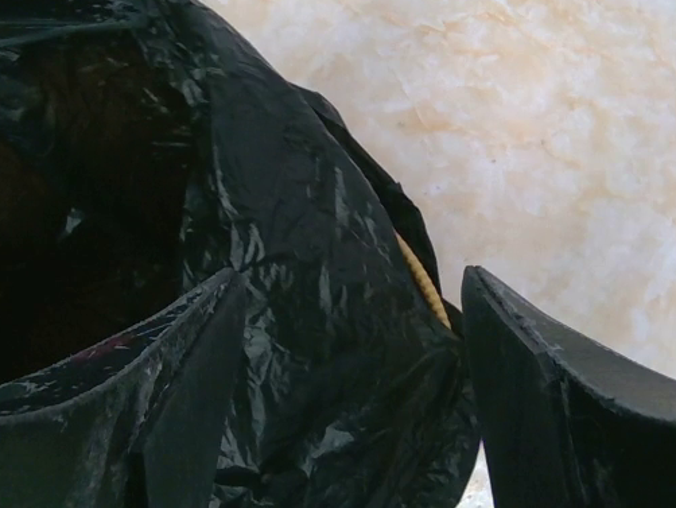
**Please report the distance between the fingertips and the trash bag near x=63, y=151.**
About 6.2 inches.

